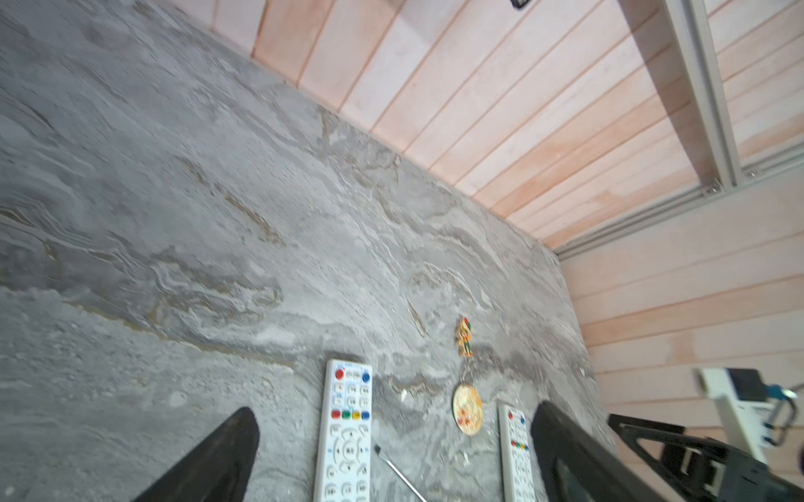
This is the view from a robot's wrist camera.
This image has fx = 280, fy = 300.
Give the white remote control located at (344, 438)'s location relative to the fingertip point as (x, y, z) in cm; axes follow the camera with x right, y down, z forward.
[-4.2, 9.8, 15.7]

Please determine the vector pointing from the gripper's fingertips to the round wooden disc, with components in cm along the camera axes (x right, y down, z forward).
[10.0, 13.2, 28.3]

